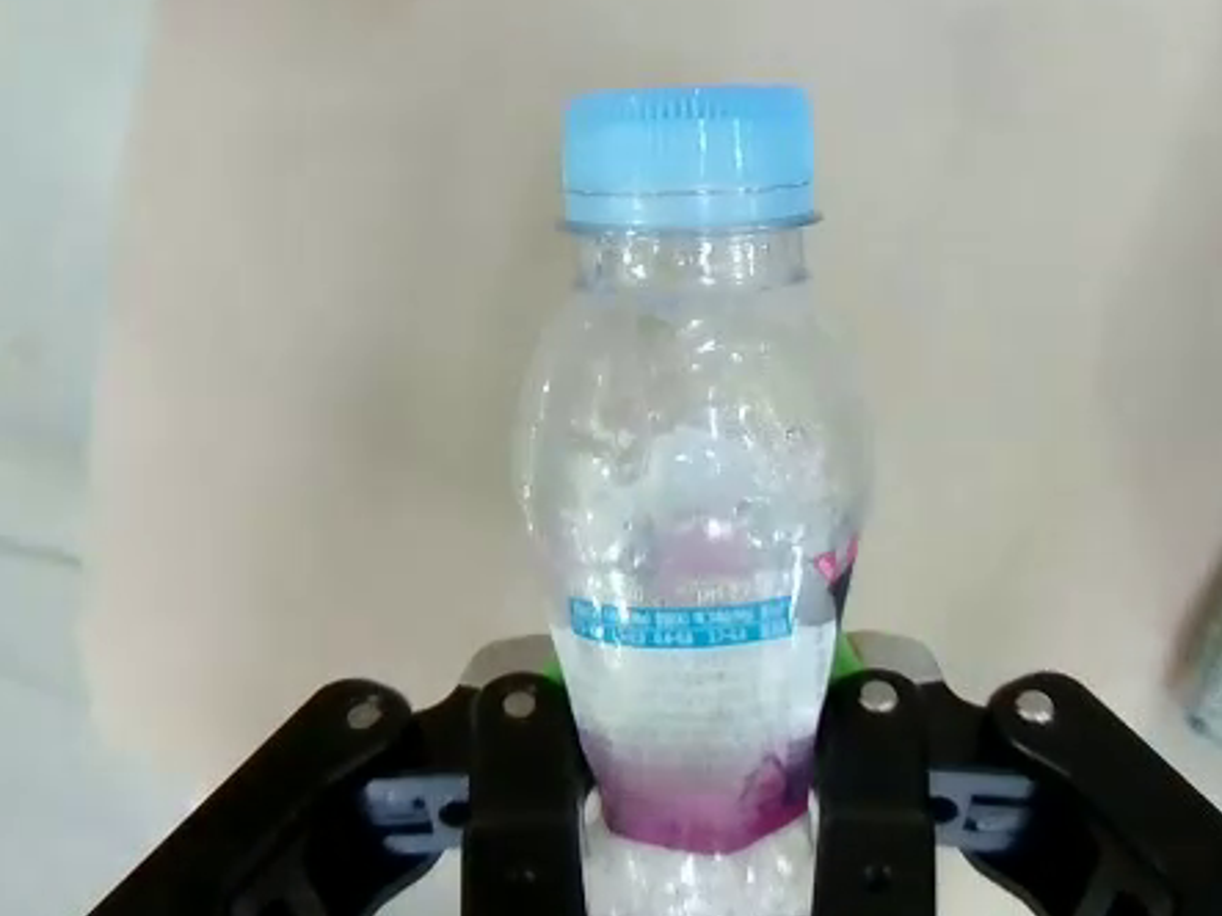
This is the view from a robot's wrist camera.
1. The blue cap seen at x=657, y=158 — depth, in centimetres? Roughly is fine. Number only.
11
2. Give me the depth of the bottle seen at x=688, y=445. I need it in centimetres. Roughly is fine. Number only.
10
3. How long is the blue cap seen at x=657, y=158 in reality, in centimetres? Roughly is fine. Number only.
3
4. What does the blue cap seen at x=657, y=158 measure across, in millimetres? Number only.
15
